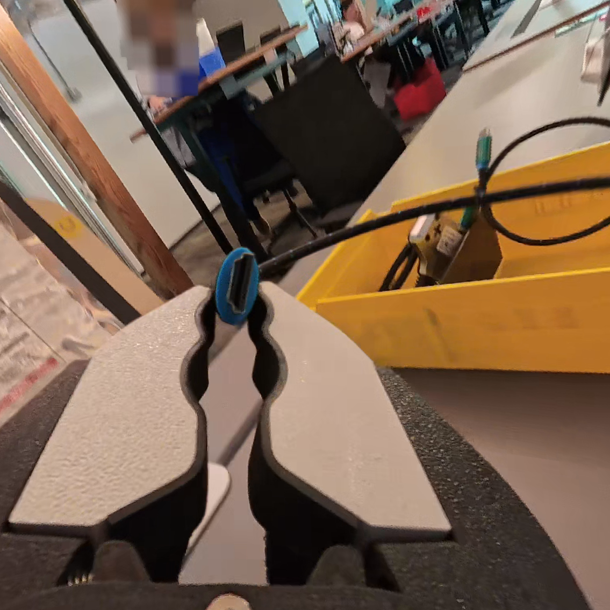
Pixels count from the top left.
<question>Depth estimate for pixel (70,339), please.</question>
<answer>0.35m</answer>
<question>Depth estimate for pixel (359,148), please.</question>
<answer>1.55m</answer>
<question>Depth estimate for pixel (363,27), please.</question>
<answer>4.59m</answer>
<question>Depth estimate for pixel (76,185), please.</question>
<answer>4.34m</answer>
